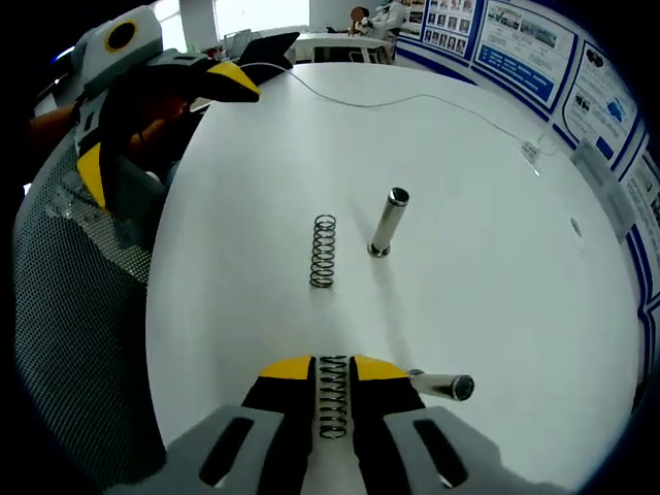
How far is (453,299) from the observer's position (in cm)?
14.1

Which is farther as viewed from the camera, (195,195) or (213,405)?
(195,195)

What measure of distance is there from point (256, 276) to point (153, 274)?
103 mm

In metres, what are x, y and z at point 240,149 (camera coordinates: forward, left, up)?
(0.218, 0.110, 0.124)

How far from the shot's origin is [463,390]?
0.207 feet

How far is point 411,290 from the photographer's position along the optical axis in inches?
5.66

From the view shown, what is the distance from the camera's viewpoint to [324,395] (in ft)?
0.360

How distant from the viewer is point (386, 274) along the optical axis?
0.149 meters

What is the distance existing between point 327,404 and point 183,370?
0.101m

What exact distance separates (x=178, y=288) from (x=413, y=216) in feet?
0.658

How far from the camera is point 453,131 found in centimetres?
26.5

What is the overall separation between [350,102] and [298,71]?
274 mm

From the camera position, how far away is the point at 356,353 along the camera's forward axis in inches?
4.85

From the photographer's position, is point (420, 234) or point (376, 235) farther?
point (420, 234)

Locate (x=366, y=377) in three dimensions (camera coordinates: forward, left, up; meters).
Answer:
(0.078, -0.013, -0.050)

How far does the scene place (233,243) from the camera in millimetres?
157

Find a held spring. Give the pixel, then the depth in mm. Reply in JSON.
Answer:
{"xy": [332, 398], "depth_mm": 109}

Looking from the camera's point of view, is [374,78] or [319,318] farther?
[374,78]
